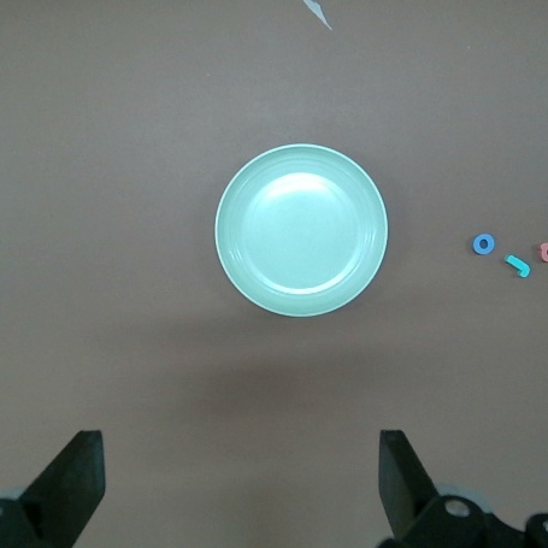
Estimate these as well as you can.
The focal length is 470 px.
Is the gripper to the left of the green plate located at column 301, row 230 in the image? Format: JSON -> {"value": true}
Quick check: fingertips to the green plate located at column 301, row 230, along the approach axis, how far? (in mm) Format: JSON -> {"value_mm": 399}
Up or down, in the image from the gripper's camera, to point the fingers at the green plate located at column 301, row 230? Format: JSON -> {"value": "up"}
